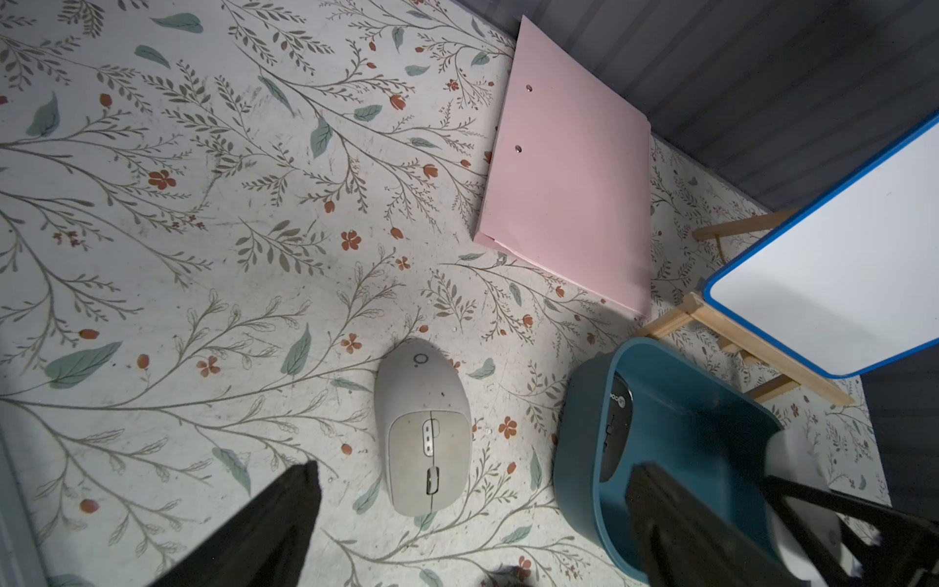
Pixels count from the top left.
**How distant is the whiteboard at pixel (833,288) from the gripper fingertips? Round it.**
~37 cm.

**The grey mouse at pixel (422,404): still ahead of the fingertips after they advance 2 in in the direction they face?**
Yes.

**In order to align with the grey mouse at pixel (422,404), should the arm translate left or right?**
Left.

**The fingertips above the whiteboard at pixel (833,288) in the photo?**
No.

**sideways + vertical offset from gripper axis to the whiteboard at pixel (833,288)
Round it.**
31 cm right / 4 cm down.

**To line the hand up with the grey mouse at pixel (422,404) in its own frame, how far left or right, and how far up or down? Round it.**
3 cm left / 8 cm down.

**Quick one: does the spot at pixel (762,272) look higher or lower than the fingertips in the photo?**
Higher.

